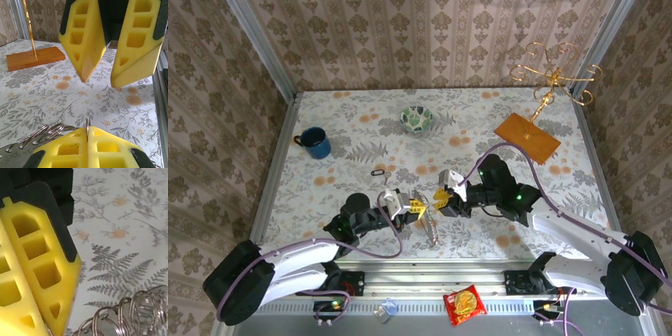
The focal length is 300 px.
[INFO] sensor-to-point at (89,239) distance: 373 mm.
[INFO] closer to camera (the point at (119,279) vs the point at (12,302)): The point at (12,302).
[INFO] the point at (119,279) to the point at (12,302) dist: 220 mm.
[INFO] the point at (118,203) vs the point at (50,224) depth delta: 280 mm.
